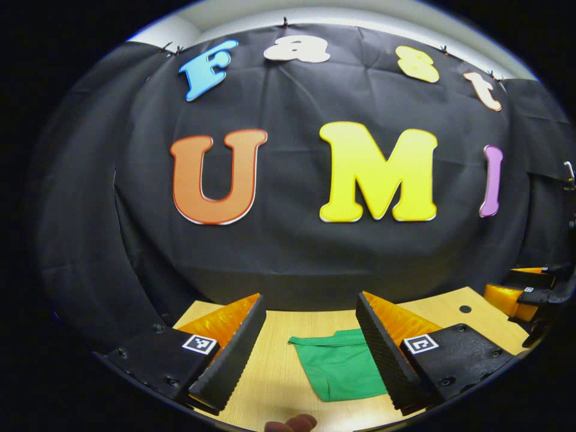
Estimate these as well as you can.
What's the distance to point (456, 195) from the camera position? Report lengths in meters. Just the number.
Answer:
0.410
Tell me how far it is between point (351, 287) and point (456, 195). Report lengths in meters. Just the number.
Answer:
0.456
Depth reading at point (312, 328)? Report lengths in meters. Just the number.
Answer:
0.447
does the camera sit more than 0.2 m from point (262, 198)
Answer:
yes
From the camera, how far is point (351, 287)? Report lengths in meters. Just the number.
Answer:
0.498
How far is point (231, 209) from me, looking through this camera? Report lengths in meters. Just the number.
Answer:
0.482
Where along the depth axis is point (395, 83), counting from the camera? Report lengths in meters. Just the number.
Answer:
0.360
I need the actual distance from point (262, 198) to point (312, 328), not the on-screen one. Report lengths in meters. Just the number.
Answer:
0.424
